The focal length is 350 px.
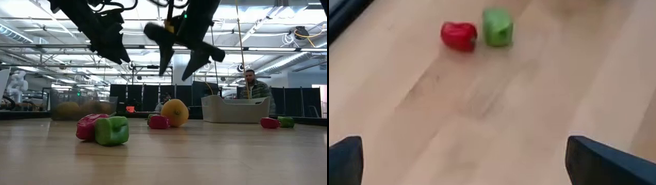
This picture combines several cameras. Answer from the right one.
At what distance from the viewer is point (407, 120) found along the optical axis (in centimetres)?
30.5

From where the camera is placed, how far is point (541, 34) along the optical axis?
35.7 cm

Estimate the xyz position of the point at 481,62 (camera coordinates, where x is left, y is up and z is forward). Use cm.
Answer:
(1.2, 2.9, 34.0)

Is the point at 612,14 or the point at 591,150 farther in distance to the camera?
the point at 612,14

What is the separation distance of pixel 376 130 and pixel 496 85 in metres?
0.117

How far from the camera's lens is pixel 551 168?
283 millimetres

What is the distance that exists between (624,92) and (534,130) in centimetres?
8.6

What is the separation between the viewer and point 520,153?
289 millimetres

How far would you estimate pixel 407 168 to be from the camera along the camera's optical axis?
0.280 metres

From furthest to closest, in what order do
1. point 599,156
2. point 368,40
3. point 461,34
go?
point 368,40 → point 461,34 → point 599,156

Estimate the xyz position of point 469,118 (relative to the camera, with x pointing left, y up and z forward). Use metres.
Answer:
(0.022, -0.023, 0.306)

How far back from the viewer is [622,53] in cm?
34.3

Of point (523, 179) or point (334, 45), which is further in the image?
point (334, 45)

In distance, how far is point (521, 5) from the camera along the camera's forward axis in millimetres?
380

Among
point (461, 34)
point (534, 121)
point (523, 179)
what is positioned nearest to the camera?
point (523, 179)

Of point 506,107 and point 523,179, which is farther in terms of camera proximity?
point 506,107

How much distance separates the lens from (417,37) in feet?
1.175

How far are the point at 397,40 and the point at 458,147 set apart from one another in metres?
0.140

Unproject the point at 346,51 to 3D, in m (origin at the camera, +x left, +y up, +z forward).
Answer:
(0.155, 0.045, 0.349)

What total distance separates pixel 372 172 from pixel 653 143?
0.228 m

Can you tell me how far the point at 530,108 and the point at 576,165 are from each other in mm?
204

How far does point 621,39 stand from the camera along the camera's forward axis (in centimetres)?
35.3

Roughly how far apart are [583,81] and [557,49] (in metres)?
0.042
